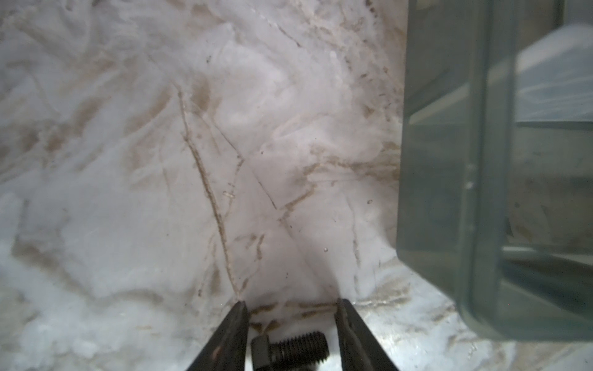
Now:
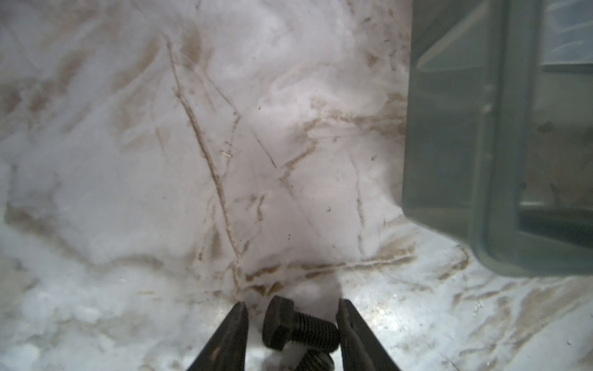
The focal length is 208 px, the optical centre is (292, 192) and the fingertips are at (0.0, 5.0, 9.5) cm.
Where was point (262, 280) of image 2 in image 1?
[259, 318]
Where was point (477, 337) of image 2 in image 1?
out of view
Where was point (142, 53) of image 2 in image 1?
[154, 100]
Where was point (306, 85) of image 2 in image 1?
[306, 133]
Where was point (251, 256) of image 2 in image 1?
[249, 294]
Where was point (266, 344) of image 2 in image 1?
out of view
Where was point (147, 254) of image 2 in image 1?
[148, 289]
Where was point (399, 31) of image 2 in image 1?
[393, 86]
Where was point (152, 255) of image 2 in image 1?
[152, 290]
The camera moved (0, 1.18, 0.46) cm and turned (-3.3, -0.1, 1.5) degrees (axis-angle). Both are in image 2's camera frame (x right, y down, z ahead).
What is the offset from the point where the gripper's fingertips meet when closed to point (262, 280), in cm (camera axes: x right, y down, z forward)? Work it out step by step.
In image 1: (259, 318)
Lens distortion: small, but non-square pixels can throw off triangulation
Depth by eye ≈ 9.5 cm
Right of the camera ≈ -1.4 cm
Down from the camera ≈ 3.8 cm
From the fingertips = (right, down, depth) − fingertips = (-1.4, 3.8, 9.5) − (0.0, 5.0, 9.5) = (-1.4, -1.2, 0.0) cm
Between the fingers? maybe
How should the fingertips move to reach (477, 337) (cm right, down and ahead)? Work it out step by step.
In image 1: out of view, so can't triangulate
Depth by eye ≈ 10.1 cm
Right of the camera ≈ 9.0 cm
Down from the camera ≈ 6.6 cm
From the fingertips = (right, down, depth) − fingertips = (9.0, 6.6, 10.1) − (0.0, 5.0, 9.5) = (9.0, 1.6, 0.6) cm
Between the fingers? no
